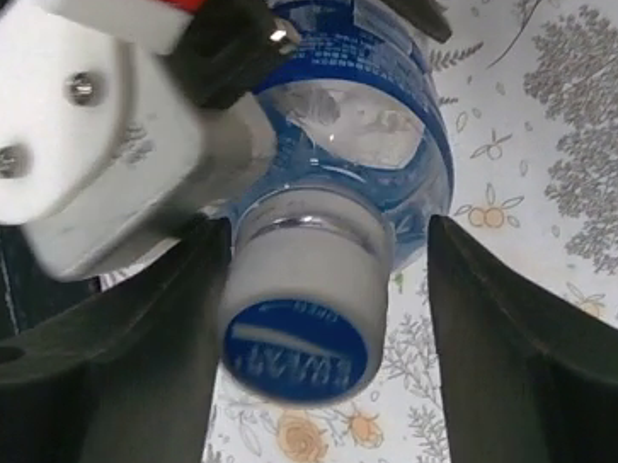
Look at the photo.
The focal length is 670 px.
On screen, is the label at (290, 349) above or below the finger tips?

below

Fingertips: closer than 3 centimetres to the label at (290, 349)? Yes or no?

no

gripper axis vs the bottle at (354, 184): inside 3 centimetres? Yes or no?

yes

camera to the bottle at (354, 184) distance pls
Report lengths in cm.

approx. 14 centimetres

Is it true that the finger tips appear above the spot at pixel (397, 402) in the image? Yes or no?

yes

